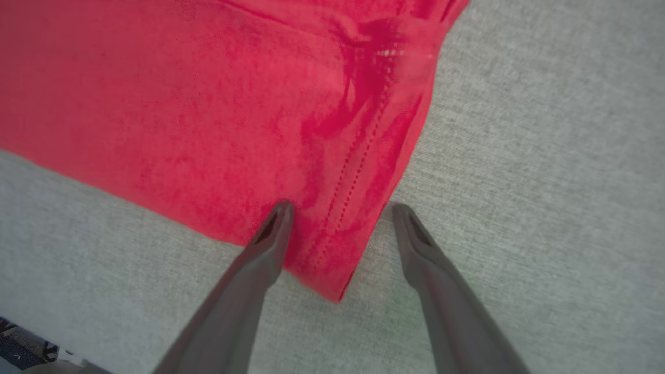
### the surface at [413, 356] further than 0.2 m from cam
No

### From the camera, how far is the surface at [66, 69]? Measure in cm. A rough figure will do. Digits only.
10

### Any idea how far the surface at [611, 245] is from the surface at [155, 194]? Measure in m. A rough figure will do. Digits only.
0.18

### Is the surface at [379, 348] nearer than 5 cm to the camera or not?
No

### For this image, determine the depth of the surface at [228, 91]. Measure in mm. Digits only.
94

